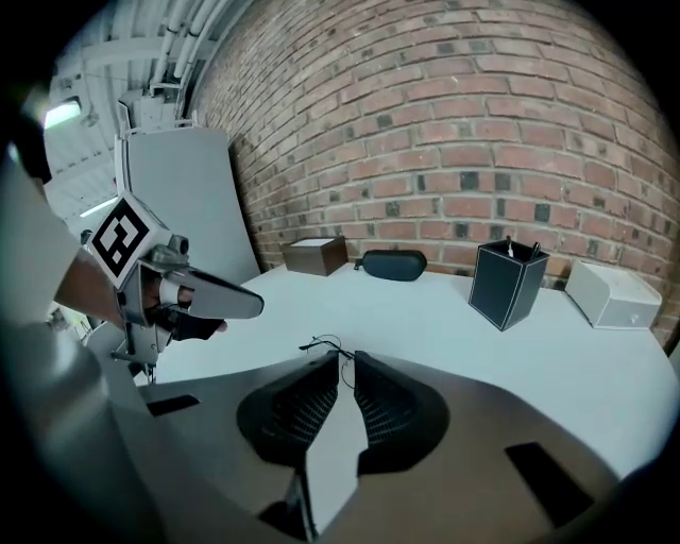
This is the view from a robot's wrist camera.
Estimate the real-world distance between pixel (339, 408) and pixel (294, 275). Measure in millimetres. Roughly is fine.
439
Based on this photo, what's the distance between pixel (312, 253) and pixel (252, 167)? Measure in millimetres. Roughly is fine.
615
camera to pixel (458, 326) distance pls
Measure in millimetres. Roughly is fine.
223
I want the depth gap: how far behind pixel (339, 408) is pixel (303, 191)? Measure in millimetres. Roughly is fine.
392
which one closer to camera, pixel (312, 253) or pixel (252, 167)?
pixel (312, 253)
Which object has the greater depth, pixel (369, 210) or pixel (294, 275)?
pixel (294, 275)
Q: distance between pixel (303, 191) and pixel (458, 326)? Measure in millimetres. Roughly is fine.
607
